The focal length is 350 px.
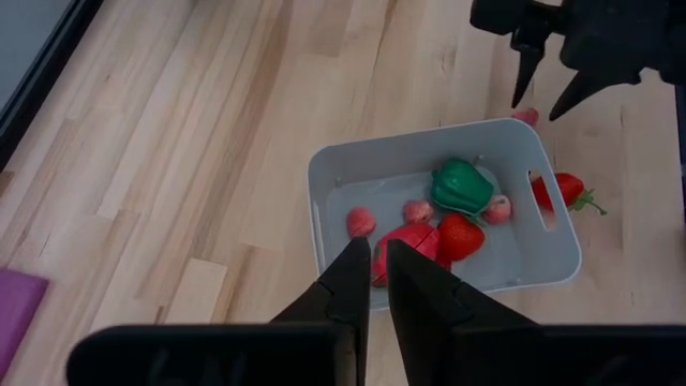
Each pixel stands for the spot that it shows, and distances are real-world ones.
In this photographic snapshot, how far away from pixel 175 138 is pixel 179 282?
16.3 cm

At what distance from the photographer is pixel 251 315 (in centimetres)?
32.7

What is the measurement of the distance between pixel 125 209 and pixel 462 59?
16.51 inches

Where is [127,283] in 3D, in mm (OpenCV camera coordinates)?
(-217, 87, 342)

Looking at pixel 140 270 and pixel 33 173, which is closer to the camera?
pixel 140 270

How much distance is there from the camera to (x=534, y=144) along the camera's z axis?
310 millimetres

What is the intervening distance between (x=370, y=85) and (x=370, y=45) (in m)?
0.060

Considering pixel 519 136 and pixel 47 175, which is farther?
pixel 47 175

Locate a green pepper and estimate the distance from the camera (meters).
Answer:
(461,184), 0.319 meters

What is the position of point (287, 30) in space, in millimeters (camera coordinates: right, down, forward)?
(-74, -213, 443)

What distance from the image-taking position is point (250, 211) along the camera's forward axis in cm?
36.1

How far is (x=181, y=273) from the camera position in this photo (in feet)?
1.125

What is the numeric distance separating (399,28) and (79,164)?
0.412 meters

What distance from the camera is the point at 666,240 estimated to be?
334mm

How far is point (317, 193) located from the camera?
33.3 cm

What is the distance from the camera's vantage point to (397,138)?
0.305 meters

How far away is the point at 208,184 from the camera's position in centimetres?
37.4

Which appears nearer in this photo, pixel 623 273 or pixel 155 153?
pixel 623 273
